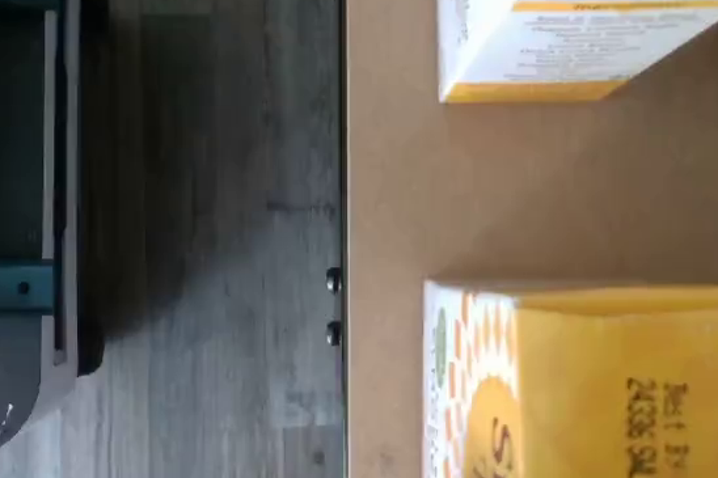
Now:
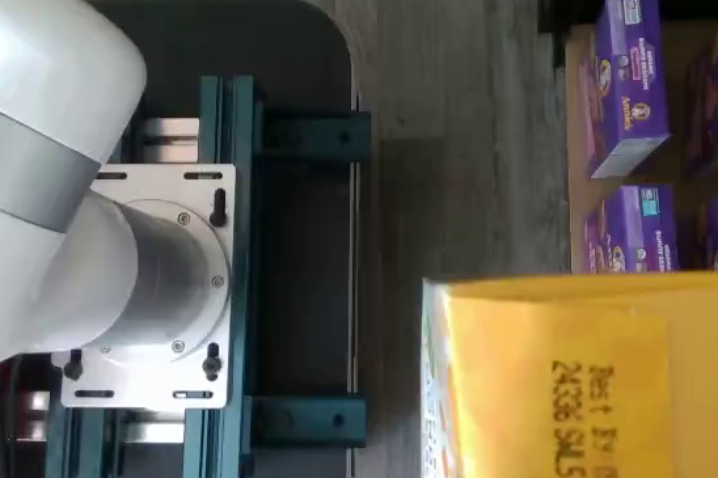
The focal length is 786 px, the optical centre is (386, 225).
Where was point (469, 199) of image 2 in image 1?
[238, 81]
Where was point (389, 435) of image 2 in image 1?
[152, 325]
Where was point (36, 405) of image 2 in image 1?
out of view
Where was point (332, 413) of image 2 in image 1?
[17, 280]
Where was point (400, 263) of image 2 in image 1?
[164, 148]
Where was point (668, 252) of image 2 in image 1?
hidden
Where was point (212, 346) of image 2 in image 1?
out of view
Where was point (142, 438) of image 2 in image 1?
out of view
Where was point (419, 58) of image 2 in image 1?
out of view
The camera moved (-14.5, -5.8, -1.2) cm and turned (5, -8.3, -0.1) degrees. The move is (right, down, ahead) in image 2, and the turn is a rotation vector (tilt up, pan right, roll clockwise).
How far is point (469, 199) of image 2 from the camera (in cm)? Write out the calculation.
Match in image 1: (238, 81)
Lens distortion: small
Corrected for the turn = (238, 81) rotated by (-5, 8.3, 0.1) degrees = (355, 153)
Disparity in x = 355 - 469 = -114 px
Pixels from centre = 355 - 386 = -31 px
Depth = (focal length * move right - pixels from centre * move ahead) / disparity = (786 * (-14.5) - (-31) * (-1.2)) / (-114) = (-11397 - 37.2) / (-114) = -11434.2 / (-114) = 100.3 cm
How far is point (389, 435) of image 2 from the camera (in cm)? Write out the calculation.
Match in image 1: (152, 325)
Lens distortion: small
Corrected for the turn = (152, 325) rotated by (-5, 8.3, 0.1) degrees = (269, 391)
Disparity in x = 269 - 389 = -120 px
Pixels from centre = 269 - 386 = -117 px
Depth = (focal length * move right - pixels from centre * move ahead) / disparity = (786 * (-14.5) - (-117) * (-1.2)) / (-120) = (-11397 - 140.4) / (-120) = -11537.4 / (-120) = 96.1 cm
